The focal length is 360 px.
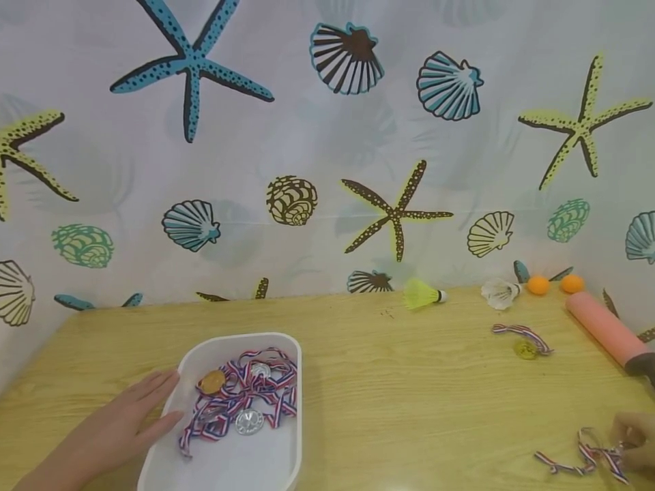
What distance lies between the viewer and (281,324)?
66.1 centimetres

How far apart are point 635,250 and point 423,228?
1.179 feet

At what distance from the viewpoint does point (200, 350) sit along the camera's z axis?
1.771 feet

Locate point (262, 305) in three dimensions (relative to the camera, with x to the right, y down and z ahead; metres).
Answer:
(-0.123, 0.128, 0.713)

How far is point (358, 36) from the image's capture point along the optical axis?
1.514 ft

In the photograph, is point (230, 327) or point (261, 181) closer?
point (261, 181)

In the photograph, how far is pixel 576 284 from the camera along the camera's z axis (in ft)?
2.240

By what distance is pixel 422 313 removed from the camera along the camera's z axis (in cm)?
66.1

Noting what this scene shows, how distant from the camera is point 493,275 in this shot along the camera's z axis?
70.6 centimetres

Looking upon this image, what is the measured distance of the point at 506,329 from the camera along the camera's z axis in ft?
1.992

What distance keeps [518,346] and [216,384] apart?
477 mm

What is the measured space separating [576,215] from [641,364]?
0.293 meters

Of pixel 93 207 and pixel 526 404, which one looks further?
pixel 93 207

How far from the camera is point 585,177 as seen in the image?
589mm

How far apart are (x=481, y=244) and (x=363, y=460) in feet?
1.459

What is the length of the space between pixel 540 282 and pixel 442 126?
408 mm

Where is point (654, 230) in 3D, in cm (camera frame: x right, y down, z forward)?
(51.4, -2.6, 51.8)

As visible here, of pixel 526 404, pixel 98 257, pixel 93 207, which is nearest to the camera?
pixel 526 404

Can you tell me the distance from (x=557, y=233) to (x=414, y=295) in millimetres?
304

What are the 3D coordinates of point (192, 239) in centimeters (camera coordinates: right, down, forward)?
(-22.7, -1.1, 64.4)

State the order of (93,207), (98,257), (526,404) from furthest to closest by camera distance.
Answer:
(98,257)
(93,207)
(526,404)

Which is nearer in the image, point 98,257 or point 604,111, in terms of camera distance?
point 604,111

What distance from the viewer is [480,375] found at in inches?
21.00
